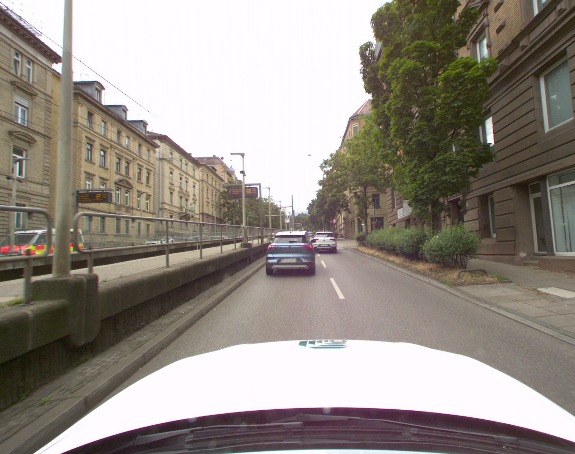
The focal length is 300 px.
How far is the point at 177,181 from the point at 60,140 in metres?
51.2

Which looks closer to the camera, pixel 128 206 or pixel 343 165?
pixel 343 165

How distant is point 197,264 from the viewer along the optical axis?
6772 mm

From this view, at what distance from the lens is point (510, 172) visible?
9806 mm

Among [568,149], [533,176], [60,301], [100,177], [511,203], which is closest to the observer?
[60,301]

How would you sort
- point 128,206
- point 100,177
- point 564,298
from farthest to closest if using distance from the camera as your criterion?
point 128,206 > point 100,177 > point 564,298

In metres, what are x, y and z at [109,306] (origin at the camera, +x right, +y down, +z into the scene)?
(-2.09, 0.94, 3.79)

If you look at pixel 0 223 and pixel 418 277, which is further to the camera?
pixel 0 223

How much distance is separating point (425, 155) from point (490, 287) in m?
4.64

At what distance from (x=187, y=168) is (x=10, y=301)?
56.4m

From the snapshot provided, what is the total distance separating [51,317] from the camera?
2995 millimetres

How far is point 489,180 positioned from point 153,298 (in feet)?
40.0

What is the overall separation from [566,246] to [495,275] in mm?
2985

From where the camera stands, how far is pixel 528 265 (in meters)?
9.00

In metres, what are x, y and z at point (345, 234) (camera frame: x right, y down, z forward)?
(11.06, 1.45, 54.27)

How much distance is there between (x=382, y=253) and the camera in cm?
1585

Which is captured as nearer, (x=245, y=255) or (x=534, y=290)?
(x=534, y=290)

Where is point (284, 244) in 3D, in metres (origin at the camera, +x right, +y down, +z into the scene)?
(-0.04, 0.58, 9.75)

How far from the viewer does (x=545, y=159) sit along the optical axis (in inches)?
325

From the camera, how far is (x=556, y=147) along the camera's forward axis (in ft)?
25.7

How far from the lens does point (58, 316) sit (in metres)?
3.07

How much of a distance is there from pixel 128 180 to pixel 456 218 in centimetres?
3682

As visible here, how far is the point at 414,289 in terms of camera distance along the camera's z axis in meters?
7.46
